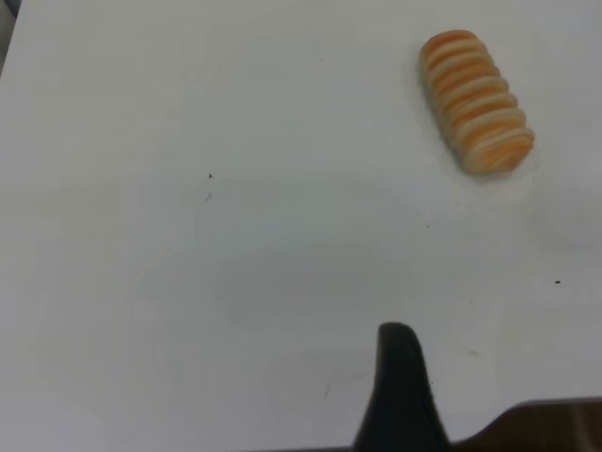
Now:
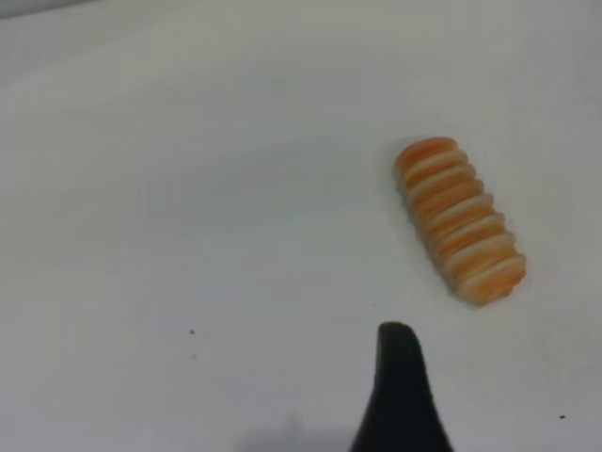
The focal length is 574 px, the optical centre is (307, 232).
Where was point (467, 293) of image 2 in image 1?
[475, 160]
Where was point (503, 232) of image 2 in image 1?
[515, 107]
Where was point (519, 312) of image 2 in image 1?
[524, 190]
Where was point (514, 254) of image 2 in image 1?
[522, 127]
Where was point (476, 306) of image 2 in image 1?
[483, 180]
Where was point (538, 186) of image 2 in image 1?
[552, 90]
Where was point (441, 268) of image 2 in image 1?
[452, 143]
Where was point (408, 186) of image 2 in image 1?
[429, 70]
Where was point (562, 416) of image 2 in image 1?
[557, 281]
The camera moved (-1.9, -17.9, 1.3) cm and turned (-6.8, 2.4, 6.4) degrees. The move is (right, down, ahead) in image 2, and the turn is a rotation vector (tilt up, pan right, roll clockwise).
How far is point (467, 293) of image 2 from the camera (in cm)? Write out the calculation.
Same point in image 1: (475, 160)
Lens distortion: small
Corrected for the turn = (475, 160) rotated by (6.8, -2.4, -6.4) degrees = (440, 73)
Parallax in y = 73 - 293 = -220 px
Pixels from centre = 73 - 232 = -159 px
Depth = (focal length * move down - pixels from centre * move ahead) / parallax = (574 * (-17.9) - (-159) * 1.3) / (-220) = (-10274.6 - (-206.7)) / (-220) = -10067.9 / (-220) = 45.8 cm
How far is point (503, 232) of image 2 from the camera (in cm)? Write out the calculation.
Same point in image 1: (515, 107)
Lens distortion: small
Corrected for the turn = (515, 107) rotated by (6.8, -2.4, -6.4) degrees = (476, 14)
Parallax in y = 14 - 232 = -218 px
Pixels from centre = 14 - 232 = -218 px
Depth = (focal length * move down - pixels from centre * move ahead) / parallax = (574 * (-17.9) - (-218) * 1.3) / (-218) = (-10274.6 - (-283.4)) / (-218) = -9991.2 / (-218) = 45.8 cm
